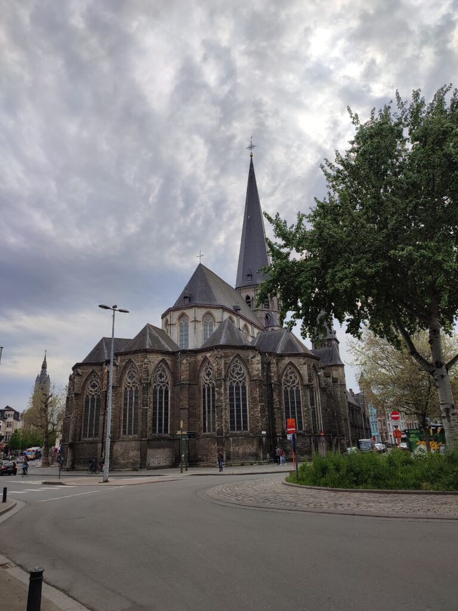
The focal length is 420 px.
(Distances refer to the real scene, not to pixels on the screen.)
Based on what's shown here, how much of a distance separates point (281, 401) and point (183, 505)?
2813 centimetres

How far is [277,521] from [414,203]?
11.6m

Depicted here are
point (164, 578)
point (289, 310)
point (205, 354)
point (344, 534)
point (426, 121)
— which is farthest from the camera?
point (205, 354)

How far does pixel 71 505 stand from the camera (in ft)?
45.3

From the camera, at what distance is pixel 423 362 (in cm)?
1667

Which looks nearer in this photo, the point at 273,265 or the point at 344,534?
the point at 344,534

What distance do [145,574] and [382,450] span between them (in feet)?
146

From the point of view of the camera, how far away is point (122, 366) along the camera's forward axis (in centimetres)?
3862

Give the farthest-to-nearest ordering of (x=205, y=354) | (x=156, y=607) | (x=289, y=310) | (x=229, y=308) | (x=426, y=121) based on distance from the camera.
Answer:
1. (x=229, y=308)
2. (x=205, y=354)
3. (x=289, y=310)
4. (x=426, y=121)
5. (x=156, y=607)

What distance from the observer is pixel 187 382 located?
37969 mm

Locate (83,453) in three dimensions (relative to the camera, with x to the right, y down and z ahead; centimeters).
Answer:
(-1352, 1380, 3925)

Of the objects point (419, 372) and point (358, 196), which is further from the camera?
point (419, 372)

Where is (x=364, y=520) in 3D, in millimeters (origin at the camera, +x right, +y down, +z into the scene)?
(2801, 4458, 8742)

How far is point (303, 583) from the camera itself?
5.09m

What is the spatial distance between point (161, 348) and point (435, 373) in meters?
27.0

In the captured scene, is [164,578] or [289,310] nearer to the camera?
[164,578]

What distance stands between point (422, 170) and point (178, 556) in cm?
1424

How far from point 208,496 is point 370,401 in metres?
28.2

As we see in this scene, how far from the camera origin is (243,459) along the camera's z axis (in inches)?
1379

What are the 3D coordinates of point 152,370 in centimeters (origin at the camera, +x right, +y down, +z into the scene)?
(-686, 584, 3772)

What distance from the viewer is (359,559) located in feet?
19.6

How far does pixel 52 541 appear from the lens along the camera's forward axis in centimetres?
816

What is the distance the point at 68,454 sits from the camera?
1543 inches
